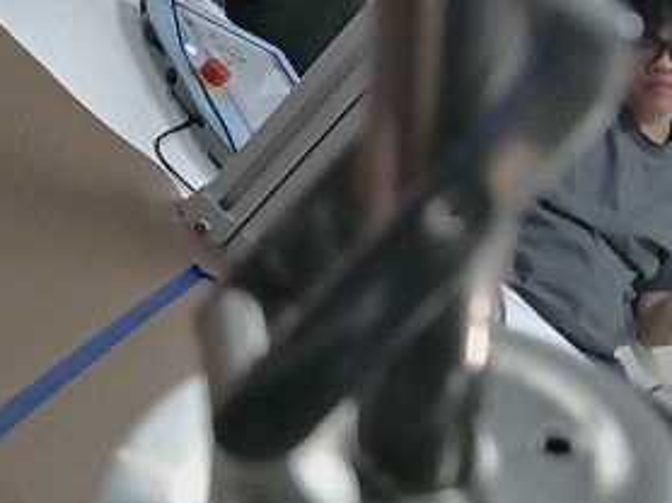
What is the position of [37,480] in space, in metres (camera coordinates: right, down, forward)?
(-0.118, 0.090, 0.432)

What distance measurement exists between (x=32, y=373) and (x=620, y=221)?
1.64m

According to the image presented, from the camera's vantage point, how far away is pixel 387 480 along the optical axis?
0.15 metres

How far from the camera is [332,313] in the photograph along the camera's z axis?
0.444 ft

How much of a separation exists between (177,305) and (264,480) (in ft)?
1.50

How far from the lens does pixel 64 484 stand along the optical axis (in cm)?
44.1

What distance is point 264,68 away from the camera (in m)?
1.22

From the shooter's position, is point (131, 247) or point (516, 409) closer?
point (516, 409)

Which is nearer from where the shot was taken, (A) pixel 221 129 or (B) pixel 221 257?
(B) pixel 221 257

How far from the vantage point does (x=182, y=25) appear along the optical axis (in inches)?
44.57

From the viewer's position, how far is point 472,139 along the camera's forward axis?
5.05 inches

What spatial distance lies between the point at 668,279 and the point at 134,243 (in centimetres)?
160.5

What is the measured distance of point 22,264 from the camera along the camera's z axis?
529mm

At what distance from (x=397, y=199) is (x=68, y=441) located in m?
0.36

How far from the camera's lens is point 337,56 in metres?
0.61

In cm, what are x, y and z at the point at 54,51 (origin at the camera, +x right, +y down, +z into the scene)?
(-24.5, -17.3, 96.7)

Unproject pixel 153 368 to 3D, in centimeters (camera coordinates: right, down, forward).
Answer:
(-9.0, 5.8, 54.2)

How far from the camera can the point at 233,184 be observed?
0.65 m

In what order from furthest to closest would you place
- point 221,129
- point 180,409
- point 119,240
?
1. point 221,129
2. point 119,240
3. point 180,409

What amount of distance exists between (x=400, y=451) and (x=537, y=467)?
0.065 feet

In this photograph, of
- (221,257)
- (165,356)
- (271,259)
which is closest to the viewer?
(271,259)

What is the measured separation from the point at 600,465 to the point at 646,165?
75.40 inches

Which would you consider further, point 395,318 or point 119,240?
point 119,240
